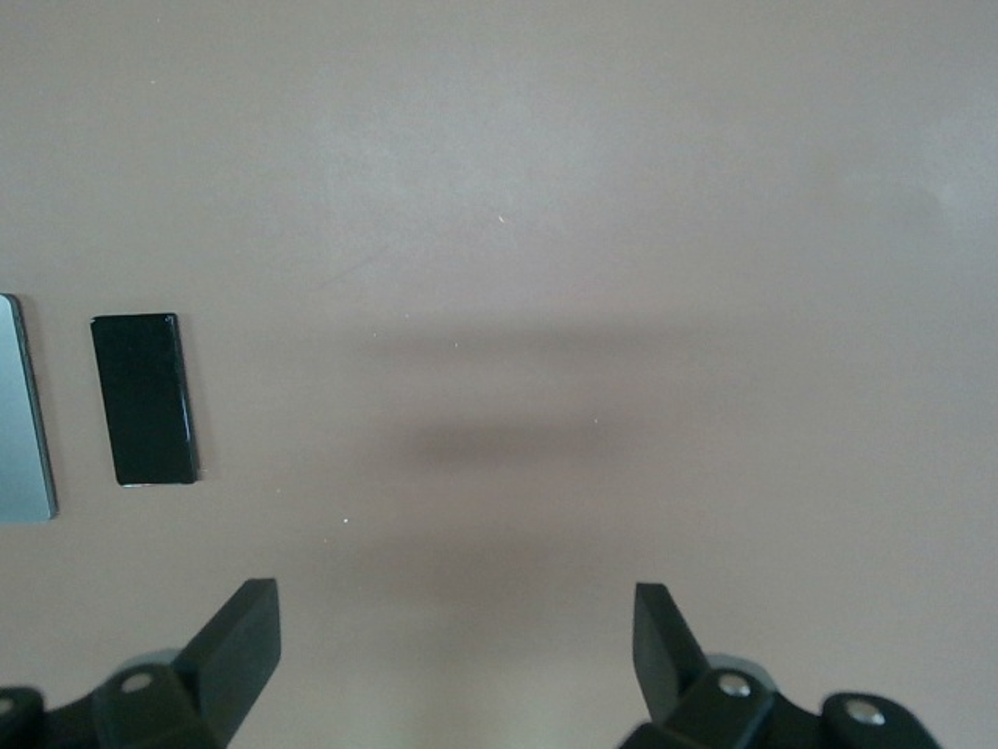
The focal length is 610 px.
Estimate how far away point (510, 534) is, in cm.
58.7
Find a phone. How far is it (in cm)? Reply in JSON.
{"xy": [136, 347], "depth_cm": 53.2}
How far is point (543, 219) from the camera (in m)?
0.526
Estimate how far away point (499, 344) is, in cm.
54.7
